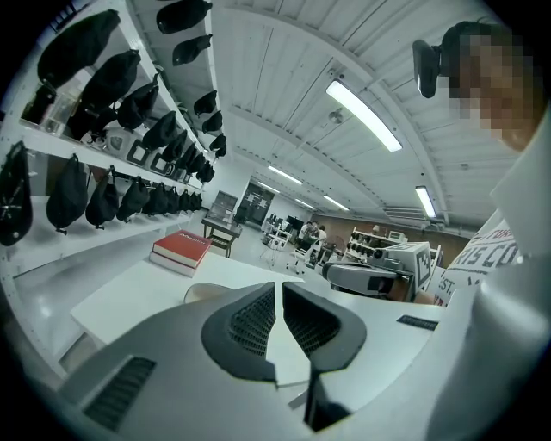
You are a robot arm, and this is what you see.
- Estimate the distance from the camera to the case near (205, 292).
- about 0.3 m
- I'd like the distance from the camera to the spot at (273, 184).
- about 4.6 m
- Quick one: the spot at (209, 222) nearer the lens than the spot at (289, 146)? Write 1 for yes and 0 for no.
- 1
- Please tell me the depth of the spot at (390, 169) as seen from the camera.
- about 2.1 m
- distance from camera to the spot at (316, 166)?
- about 3.5 m
